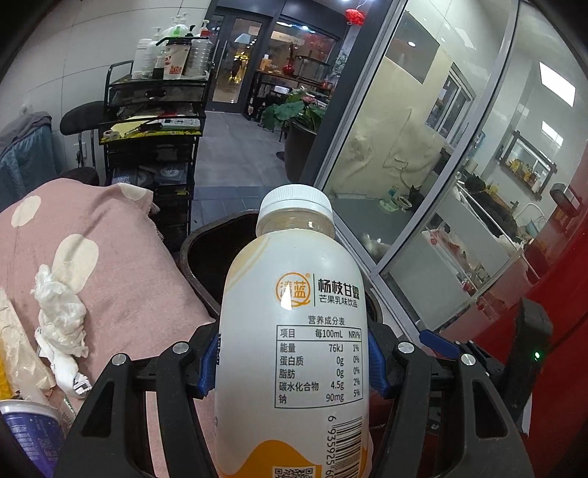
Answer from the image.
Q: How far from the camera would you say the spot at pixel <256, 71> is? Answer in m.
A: 3.072 metres
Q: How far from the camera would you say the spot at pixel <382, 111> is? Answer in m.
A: 1.355 metres
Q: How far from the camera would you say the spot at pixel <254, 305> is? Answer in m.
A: 0.070 metres
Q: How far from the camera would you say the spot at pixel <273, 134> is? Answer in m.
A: 3.208 metres
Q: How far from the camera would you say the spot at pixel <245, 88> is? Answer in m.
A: 3.315 metres
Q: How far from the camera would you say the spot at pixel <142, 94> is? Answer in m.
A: 0.443 metres
